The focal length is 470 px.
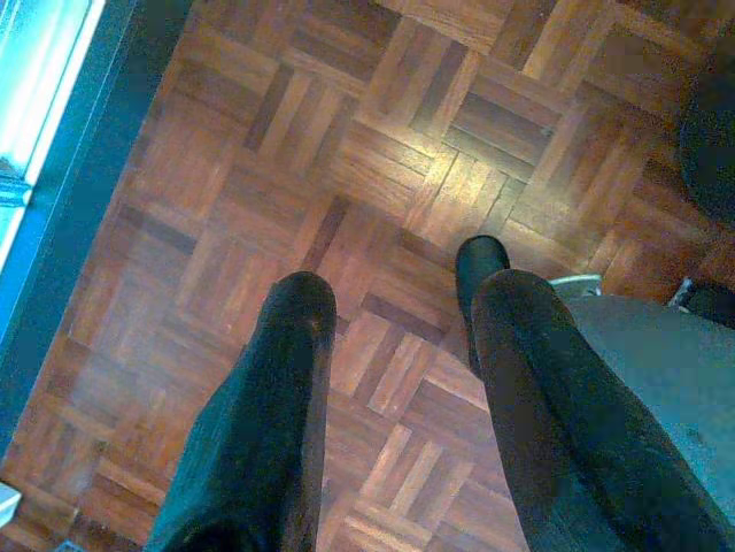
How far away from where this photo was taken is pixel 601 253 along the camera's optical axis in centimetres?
60.2

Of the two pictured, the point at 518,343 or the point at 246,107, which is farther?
the point at 246,107

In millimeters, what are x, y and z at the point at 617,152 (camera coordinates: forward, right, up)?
(587, 310, 154)

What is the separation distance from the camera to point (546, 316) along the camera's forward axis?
0.079 m

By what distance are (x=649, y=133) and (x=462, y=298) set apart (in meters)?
0.311

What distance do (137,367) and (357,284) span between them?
35.3 centimetres

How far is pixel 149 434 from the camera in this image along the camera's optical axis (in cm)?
69.7

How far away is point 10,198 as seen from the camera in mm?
546

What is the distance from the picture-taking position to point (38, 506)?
72.7 centimetres

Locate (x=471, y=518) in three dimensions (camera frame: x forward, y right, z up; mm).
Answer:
(657, 141, -343)

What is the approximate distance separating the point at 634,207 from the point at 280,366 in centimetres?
63.9

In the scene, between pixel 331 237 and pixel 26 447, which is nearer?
pixel 331 237

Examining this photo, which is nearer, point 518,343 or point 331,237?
point 518,343

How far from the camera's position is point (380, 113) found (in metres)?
0.608

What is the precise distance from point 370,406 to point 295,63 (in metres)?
0.473

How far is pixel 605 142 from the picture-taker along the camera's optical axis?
58.7 centimetres

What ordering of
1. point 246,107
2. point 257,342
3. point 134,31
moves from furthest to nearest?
point 246,107 → point 134,31 → point 257,342

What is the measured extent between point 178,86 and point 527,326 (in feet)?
2.219

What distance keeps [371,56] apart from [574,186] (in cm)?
30.9

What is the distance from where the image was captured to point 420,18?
0.590 metres

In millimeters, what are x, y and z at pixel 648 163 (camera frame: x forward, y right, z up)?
(586, 348, 140)

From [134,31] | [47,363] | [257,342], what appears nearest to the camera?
[257,342]

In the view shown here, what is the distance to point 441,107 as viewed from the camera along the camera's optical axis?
600mm
